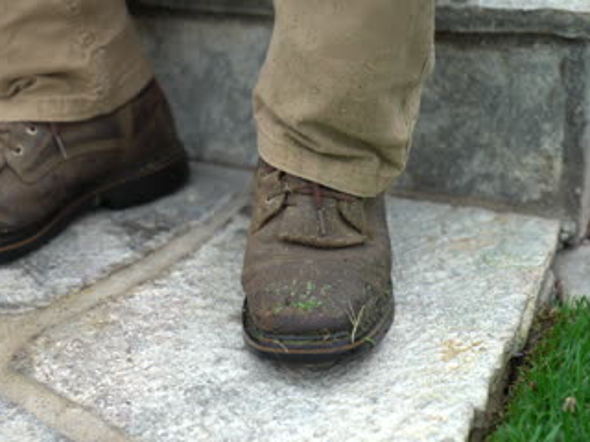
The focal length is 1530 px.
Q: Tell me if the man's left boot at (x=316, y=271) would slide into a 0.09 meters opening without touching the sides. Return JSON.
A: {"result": false}
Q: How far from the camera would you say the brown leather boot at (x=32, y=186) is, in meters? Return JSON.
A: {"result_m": 1.40}
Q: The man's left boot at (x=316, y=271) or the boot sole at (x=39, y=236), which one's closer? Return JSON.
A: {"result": "man's left boot"}
